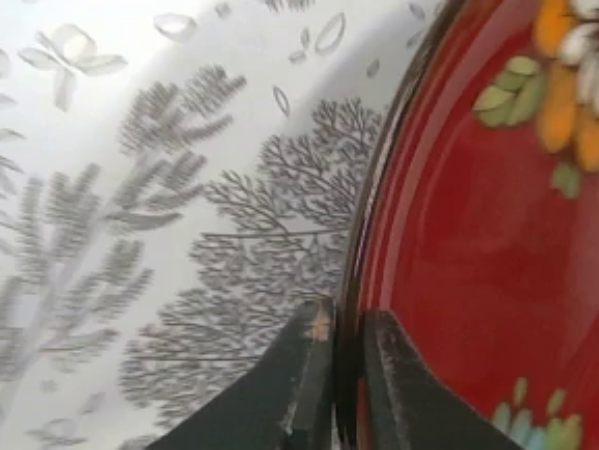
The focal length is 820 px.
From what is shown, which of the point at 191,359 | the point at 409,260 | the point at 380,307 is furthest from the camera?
the point at 191,359

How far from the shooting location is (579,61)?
0.178 m

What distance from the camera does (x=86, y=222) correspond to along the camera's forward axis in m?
0.206

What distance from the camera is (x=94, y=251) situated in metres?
0.207

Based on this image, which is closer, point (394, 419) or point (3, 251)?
point (394, 419)

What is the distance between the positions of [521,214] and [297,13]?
7.5cm

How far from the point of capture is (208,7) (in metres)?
0.201

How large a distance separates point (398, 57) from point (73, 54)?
0.081 metres

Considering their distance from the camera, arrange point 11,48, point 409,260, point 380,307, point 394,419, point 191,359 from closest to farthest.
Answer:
point 394,419 → point 380,307 → point 409,260 → point 11,48 → point 191,359

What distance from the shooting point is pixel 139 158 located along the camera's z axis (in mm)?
205

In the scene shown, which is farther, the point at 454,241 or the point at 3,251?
the point at 3,251

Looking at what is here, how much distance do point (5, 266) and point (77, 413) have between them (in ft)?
0.141

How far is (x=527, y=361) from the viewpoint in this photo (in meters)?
0.190

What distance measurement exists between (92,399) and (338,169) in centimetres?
8.8

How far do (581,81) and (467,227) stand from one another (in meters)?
0.043

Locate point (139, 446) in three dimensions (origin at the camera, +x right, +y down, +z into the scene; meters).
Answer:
(-0.042, 0.059, 0.221)

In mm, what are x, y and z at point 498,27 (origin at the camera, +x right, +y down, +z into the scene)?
(41, -41, 166)

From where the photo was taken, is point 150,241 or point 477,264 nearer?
point 477,264

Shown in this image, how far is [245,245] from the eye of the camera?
215 mm

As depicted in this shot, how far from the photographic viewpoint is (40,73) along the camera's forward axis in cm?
19.6

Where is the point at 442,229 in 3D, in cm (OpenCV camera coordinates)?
(3.1, 0.1, 17.2)

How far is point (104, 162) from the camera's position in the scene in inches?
8.01
